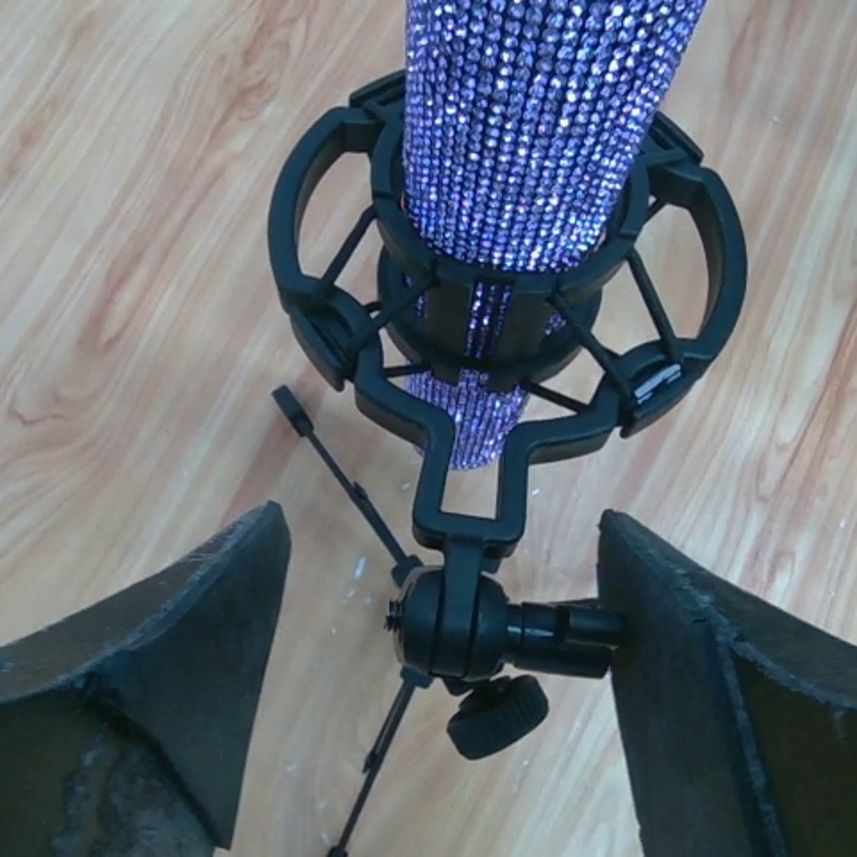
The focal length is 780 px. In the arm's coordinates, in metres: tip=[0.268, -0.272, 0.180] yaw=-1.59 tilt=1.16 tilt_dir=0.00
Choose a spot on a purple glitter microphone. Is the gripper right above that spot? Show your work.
Purple glitter microphone: pixel (540, 79)
Going straight down, the gripper lands at: (438, 525)
Offset right in the image ≈ 0.016 m
Offset up in the image ≈ 0.052 m
Image right, in the arm's axes = (cos(yaw), sin(yaw)) = (cos(-1.59), sin(-1.59)) = (-0.019, -1.000)
Image up, in the arm's axes = (-sin(yaw), cos(yaw)) = (1.000, -0.019)
Move = offset right * image right + offset up * image up = 0.016 * (-0.019, -1.000) + 0.052 * (1.000, -0.019) = (0.052, -0.017) m
New position = tip + move = (0.268, -0.272) + (0.052, -0.017) = (0.320, -0.289) m
Distance to move = sqrt(0.052^2 + (-0.017)^2) = 0.055 m
Lined up (within 0.02 m)? 0.055 >= 0.02, so no
